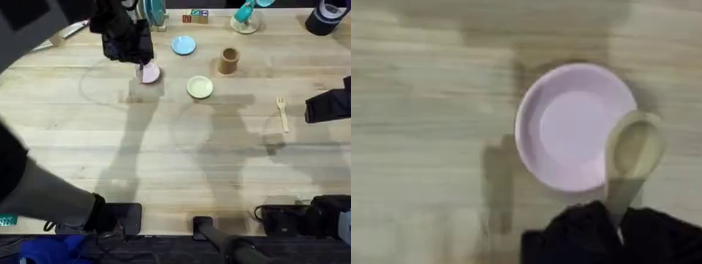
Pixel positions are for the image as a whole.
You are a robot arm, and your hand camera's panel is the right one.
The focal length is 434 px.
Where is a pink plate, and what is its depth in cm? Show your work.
Pixel: (573, 128)
Opposite edges: (543, 183), (600, 66)
Size in the image = sqrt((600 - 543)^2 + (183 - 66)^2) = 130 px
Real size: about 7.9 cm
Depth = focal length * real size / size in the image = 434 * 7.9 / 130 = 26.4 cm
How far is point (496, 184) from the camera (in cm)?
28.6
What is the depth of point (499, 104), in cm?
27.3
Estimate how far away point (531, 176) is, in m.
0.287
